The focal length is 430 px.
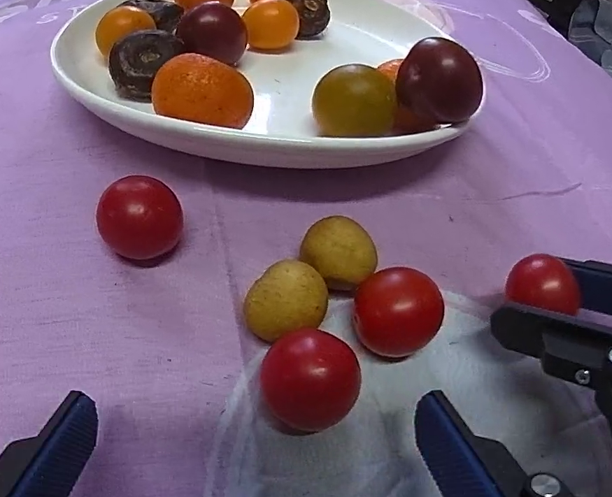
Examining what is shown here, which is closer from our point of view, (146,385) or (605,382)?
(605,382)

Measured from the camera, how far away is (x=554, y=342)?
0.115m

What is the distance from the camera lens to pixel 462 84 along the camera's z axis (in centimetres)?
16.2

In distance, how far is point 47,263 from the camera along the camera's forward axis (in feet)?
0.468

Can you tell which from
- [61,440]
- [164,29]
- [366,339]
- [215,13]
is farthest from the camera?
[164,29]

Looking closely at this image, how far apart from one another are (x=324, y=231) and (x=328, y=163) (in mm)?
35

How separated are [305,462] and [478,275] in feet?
0.357

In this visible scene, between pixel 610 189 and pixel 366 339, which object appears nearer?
pixel 366 339

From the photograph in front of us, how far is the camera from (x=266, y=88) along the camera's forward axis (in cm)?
22.9

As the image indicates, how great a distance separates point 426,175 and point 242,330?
0.127 m

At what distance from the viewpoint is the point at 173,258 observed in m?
0.155

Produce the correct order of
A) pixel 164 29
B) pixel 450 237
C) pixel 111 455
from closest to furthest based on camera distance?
pixel 111 455, pixel 450 237, pixel 164 29

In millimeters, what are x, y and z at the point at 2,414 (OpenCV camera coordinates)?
(-96, 52, 105)

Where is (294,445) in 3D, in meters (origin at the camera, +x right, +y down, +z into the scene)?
(-0.003, 0.060, 0.121)

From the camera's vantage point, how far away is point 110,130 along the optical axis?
19.6cm

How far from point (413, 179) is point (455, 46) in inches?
2.75

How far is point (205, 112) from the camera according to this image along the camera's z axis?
162 millimetres

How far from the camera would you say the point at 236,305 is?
0.483ft

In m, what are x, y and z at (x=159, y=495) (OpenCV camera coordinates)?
(-0.041, 0.071, 0.103)

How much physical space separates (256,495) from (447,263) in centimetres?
12.0

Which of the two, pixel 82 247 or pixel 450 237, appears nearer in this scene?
pixel 82 247

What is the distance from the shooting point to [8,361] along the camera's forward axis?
0.116 meters

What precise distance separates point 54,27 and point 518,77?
381 millimetres
